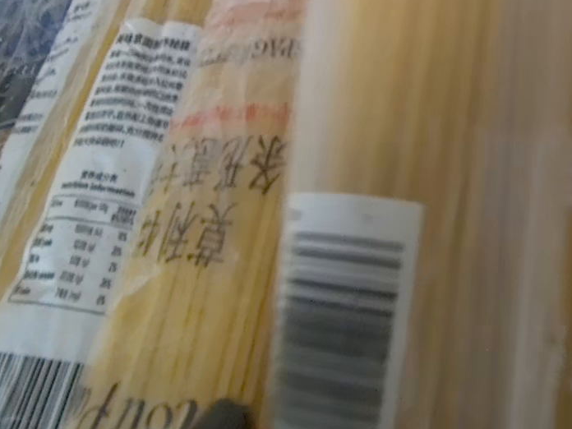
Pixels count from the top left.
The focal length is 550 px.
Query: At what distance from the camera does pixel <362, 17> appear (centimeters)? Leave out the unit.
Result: 7.1
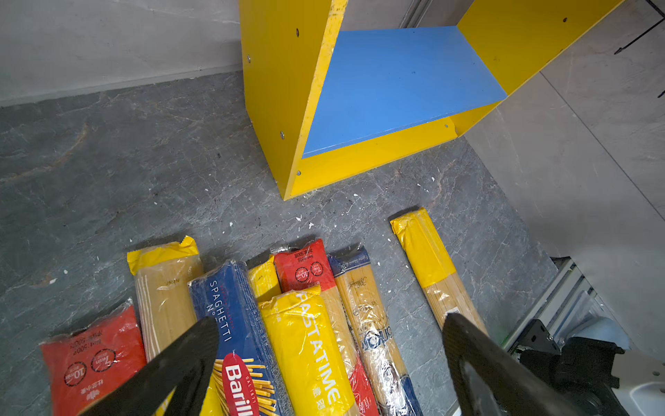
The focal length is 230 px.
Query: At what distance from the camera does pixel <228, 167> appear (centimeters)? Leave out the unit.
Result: 41.5
